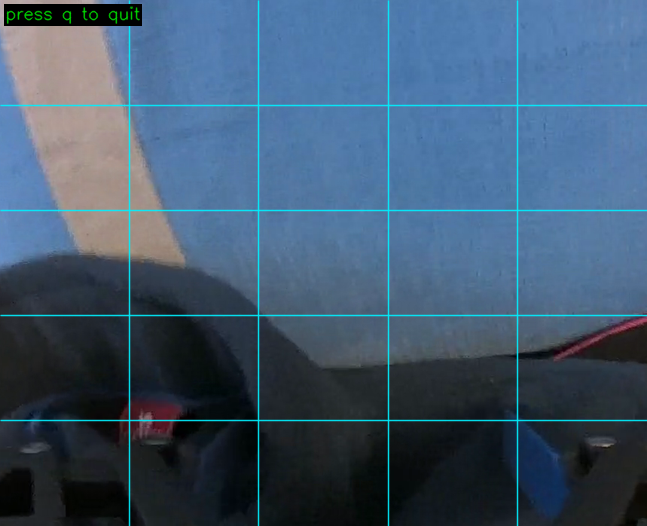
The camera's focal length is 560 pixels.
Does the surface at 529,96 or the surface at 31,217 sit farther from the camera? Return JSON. {"value": "surface at 31,217"}
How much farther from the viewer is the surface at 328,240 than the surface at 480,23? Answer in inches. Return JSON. {"value_in": 1.8}
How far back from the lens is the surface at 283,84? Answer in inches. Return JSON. {"value_in": 6.1}
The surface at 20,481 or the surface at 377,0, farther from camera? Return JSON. {"value": "surface at 377,0"}
